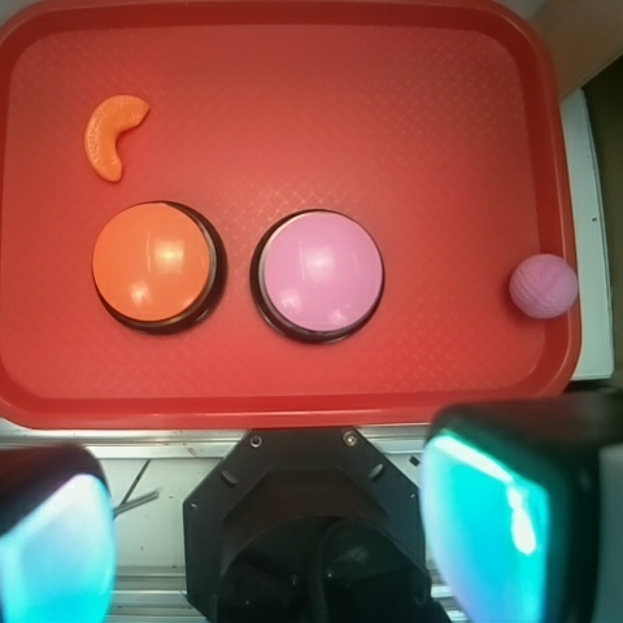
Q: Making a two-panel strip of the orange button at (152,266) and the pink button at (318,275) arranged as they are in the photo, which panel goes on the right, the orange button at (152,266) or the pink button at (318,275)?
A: the pink button
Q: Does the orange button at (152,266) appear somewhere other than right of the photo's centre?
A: yes
